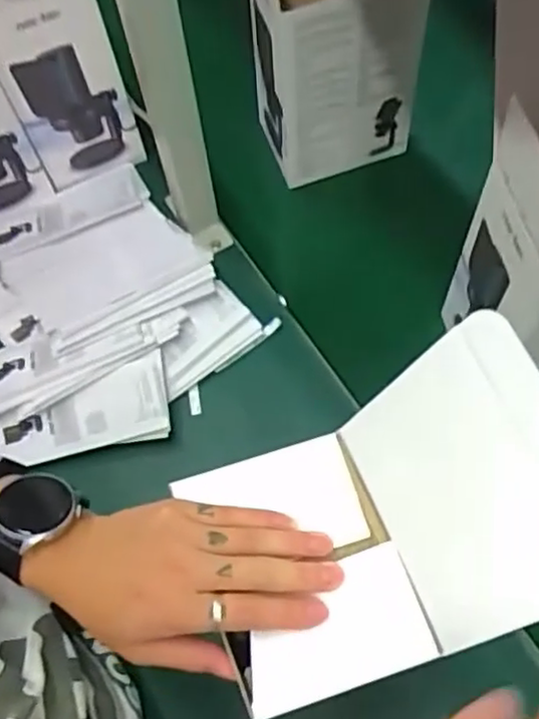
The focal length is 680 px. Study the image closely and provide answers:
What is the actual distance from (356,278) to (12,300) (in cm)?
45.2

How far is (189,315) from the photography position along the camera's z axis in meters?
0.714

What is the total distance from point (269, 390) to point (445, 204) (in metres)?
0.334

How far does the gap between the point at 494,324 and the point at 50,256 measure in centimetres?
56.2

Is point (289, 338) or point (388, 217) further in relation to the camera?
point (388, 217)

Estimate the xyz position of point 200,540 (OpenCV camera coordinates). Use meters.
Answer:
(-0.040, 0.106, 0.385)

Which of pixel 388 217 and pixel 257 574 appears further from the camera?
pixel 388 217

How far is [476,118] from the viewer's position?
102.0cm

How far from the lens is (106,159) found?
821 mm

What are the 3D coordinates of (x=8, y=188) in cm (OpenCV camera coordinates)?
(-29.2, -18.8, 77.6)

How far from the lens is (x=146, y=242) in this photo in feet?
2.457

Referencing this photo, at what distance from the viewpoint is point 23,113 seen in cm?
71.7

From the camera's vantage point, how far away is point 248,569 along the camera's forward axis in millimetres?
375

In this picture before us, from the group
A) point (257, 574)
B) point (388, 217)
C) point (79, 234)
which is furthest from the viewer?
point (388, 217)

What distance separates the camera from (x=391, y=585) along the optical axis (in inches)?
15.22

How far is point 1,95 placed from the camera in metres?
0.688

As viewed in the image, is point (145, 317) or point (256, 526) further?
point (145, 317)

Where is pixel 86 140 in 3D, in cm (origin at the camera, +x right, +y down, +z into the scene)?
(-20.5, -24.1, 78.3)

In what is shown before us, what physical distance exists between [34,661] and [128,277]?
432 mm

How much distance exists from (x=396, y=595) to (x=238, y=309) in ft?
1.330

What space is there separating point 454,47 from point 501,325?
804 millimetres

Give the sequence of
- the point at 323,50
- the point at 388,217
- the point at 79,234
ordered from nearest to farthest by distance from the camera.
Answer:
the point at 323,50 → the point at 79,234 → the point at 388,217

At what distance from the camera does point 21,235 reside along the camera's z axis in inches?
30.58
